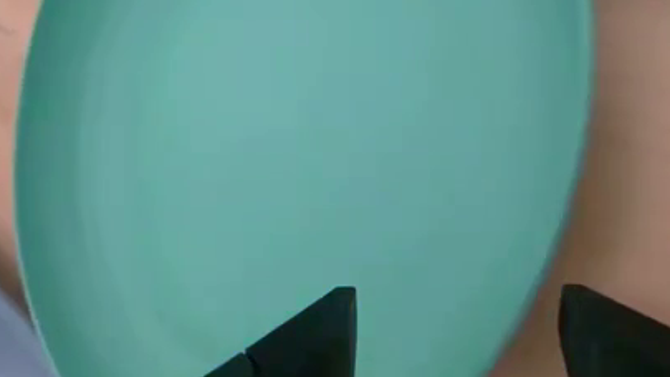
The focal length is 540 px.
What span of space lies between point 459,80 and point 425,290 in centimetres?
6.7

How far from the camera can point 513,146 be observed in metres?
0.15

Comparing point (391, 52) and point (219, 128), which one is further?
point (219, 128)

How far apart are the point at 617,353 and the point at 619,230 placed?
69 mm

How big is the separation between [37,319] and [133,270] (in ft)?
0.14

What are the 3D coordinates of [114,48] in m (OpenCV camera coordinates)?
(-0.101, -0.065, 0.267)

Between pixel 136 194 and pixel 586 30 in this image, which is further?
pixel 136 194

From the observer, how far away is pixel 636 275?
0.13 metres

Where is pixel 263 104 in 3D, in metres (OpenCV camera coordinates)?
(-0.027, -0.033, 0.218)

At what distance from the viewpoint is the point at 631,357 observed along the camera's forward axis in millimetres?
72

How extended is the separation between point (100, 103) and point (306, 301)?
149 mm

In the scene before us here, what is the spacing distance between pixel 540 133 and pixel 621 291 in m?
0.05

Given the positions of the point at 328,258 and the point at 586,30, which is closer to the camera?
the point at 586,30

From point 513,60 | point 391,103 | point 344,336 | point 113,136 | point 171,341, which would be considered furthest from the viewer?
point 113,136

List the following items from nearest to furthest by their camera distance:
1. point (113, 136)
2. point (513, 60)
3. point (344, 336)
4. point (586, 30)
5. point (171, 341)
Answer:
point (344, 336) → point (586, 30) → point (513, 60) → point (171, 341) → point (113, 136)

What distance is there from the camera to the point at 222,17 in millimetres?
239

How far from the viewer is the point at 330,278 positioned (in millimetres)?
186

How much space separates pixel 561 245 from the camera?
0.14m

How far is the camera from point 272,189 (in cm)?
20.9

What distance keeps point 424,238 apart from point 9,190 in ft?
0.91

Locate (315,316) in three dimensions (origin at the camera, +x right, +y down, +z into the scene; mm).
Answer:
(-3, 21, 89)

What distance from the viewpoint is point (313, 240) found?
19.3 centimetres

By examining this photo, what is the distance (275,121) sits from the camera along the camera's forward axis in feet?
0.70
